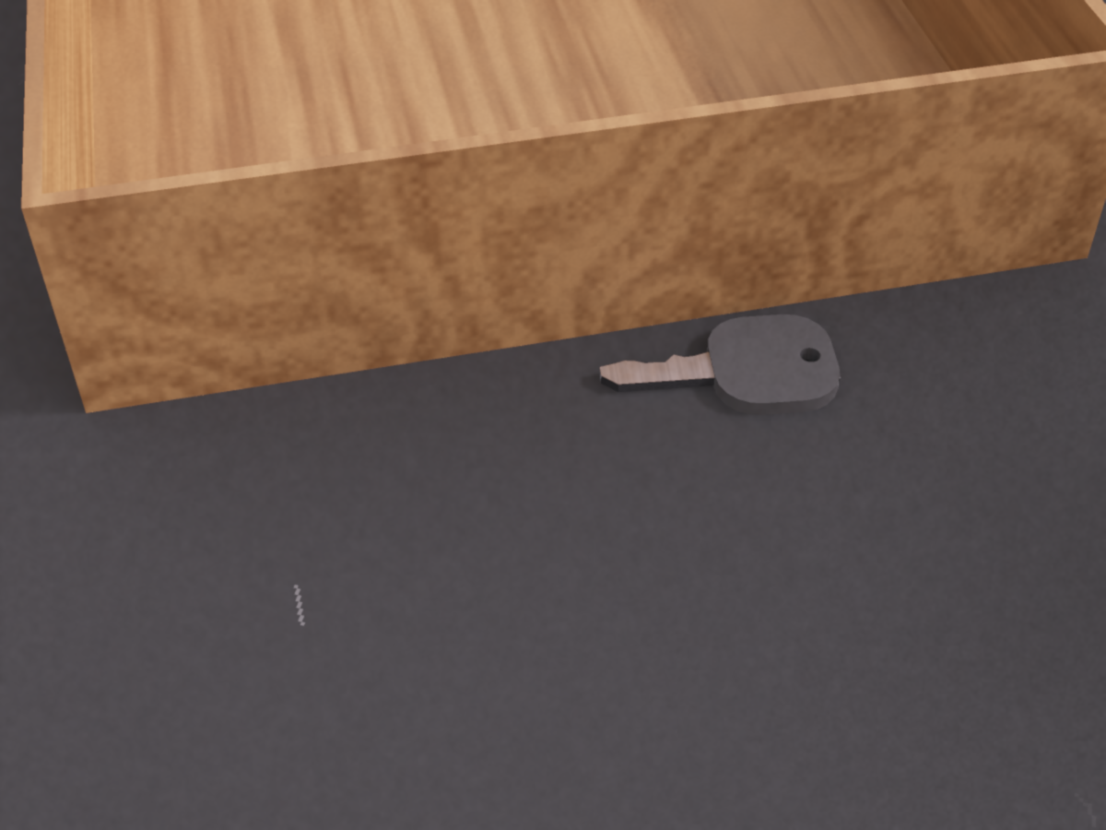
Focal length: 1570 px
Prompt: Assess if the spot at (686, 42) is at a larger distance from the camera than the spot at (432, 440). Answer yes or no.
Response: yes

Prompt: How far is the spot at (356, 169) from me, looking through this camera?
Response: 27.2 cm

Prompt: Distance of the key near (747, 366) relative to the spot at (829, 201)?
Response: 3.5 cm

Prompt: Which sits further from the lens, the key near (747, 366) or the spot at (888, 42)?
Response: the spot at (888, 42)

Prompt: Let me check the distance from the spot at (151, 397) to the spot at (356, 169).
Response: 6.4 cm

